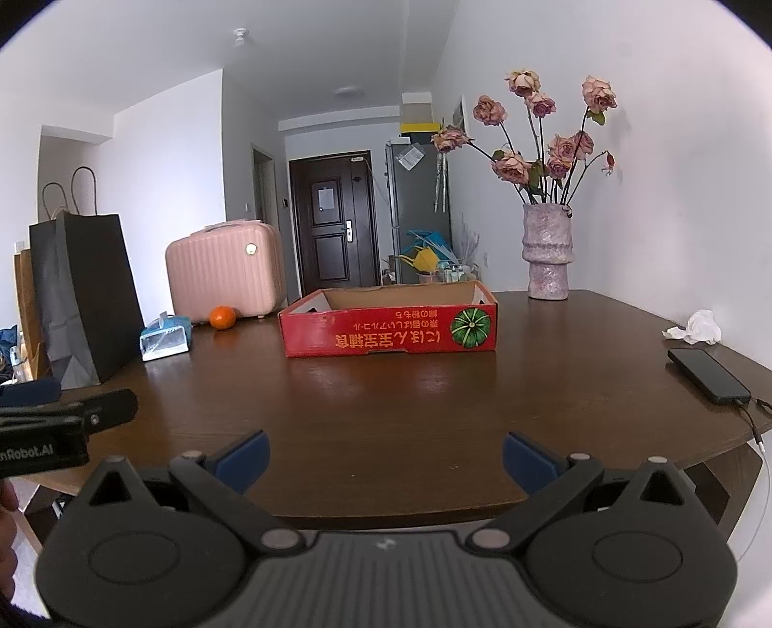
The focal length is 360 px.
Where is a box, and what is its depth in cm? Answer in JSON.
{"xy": [430, 317], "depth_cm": 50.1}
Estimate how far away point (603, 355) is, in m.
0.46
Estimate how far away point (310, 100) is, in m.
3.47
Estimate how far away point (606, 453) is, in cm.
25.3
